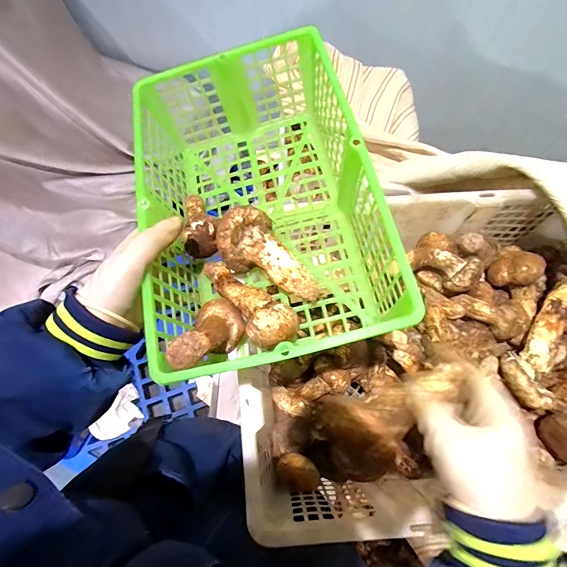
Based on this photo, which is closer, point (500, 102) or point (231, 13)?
point (500, 102)

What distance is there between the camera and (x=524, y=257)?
1.435ft

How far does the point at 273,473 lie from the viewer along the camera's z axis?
1.349ft

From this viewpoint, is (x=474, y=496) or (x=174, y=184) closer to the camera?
(x=474, y=496)

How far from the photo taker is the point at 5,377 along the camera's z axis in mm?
238

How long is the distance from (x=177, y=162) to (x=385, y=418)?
37.5 cm

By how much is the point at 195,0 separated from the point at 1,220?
0.950 m

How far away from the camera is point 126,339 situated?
11.76 inches

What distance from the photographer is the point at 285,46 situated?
0.376 m

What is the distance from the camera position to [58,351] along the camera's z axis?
0.251 metres

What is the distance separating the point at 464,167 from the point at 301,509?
497 mm

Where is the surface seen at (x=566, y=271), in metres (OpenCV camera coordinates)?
(0.364, -0.016, 0.438)

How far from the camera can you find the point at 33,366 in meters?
0.243

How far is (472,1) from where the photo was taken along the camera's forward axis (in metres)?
0.910

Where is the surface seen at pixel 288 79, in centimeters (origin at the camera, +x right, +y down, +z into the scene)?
(0.7, -24.5, 41.0)

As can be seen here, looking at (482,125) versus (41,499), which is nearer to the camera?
(41,499)

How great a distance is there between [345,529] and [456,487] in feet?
0.404

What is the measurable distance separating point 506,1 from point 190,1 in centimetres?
95.9

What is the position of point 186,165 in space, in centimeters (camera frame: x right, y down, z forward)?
(-12.9, -15.7, 45.2)

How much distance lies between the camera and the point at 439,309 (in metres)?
0.417

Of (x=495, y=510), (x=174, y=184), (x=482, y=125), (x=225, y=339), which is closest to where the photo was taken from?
(x=495, y=510)

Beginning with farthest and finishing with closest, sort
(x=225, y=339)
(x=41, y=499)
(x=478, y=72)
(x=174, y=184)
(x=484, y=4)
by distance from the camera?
(x=478, y=72), (x=484, y=4), (x=174, y=184), (x=225, y=339), (x=41, y=499)

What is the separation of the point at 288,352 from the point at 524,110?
129.2 cm
